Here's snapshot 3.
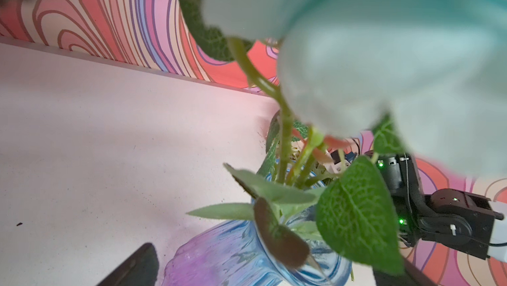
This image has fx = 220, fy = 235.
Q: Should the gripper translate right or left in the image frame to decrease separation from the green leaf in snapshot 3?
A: right
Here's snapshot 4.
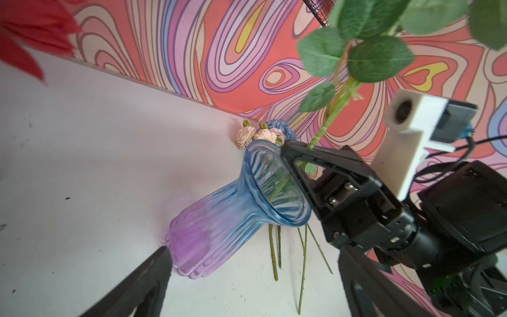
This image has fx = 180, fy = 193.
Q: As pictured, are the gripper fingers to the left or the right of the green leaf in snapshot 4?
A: left
